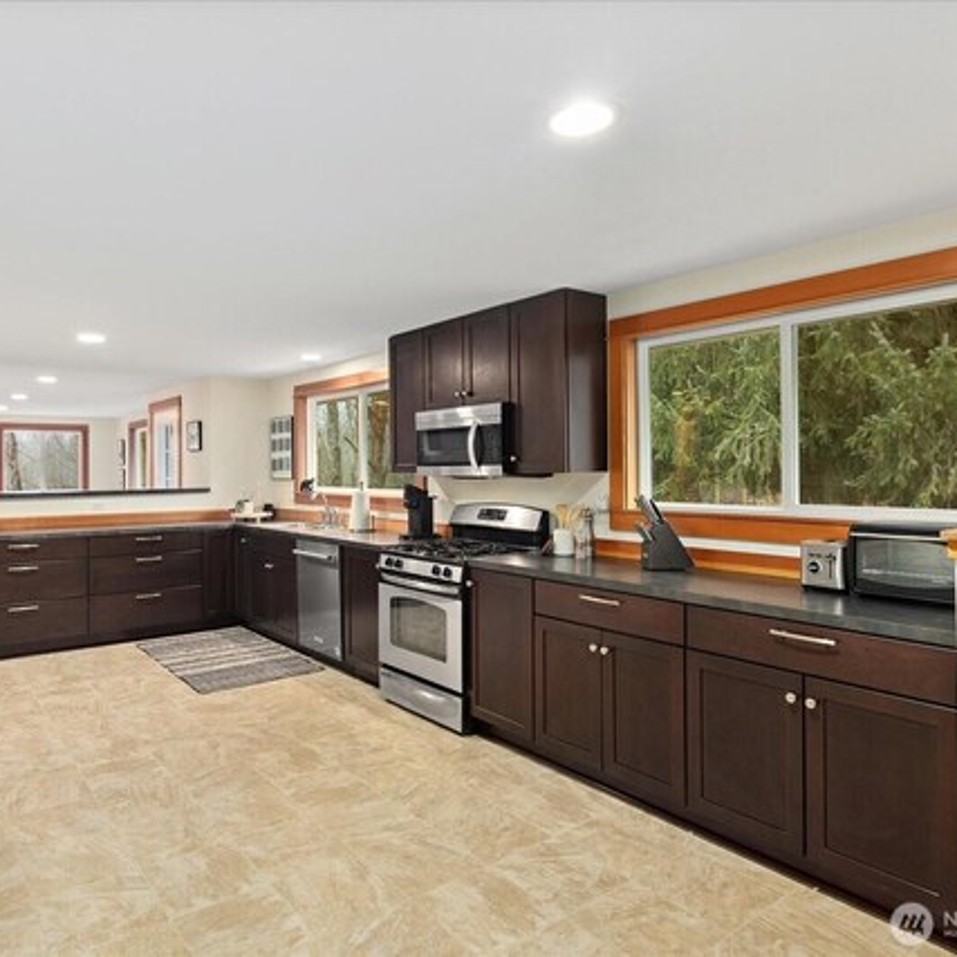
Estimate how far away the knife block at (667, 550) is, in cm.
323.2
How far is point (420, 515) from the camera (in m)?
4.816
